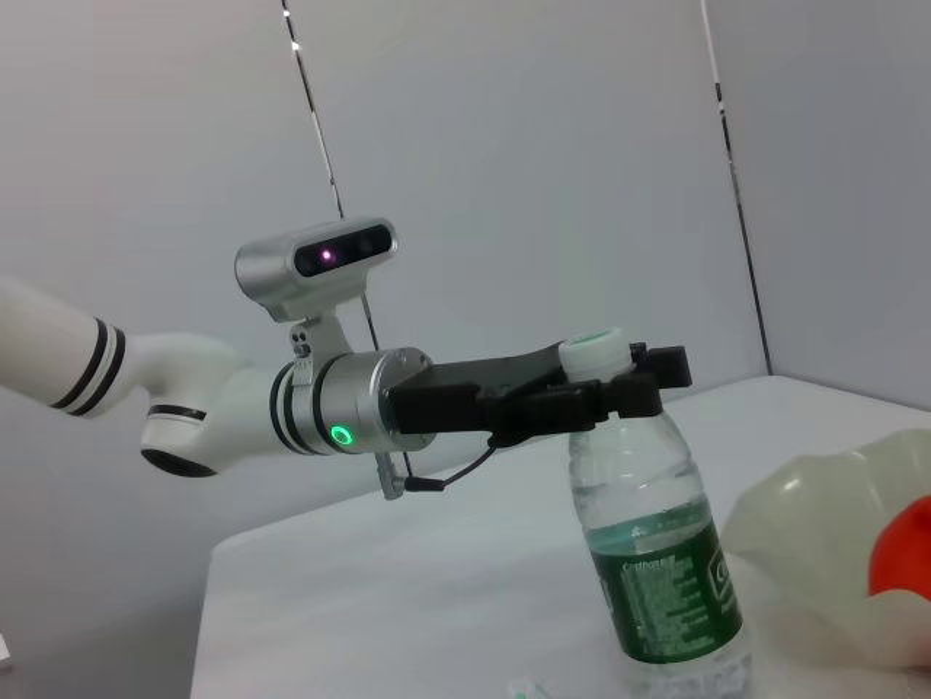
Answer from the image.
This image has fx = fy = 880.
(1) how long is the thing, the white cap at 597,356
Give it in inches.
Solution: 1.2 in
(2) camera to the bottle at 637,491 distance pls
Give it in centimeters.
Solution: 40.3 cm
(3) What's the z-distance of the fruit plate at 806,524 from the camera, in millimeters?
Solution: 514 mm
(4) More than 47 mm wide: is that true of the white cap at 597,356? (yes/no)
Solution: no
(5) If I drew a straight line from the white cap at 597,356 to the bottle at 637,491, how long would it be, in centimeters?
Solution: 6.4 cm
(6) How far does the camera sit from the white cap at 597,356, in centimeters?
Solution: 40.6 cm
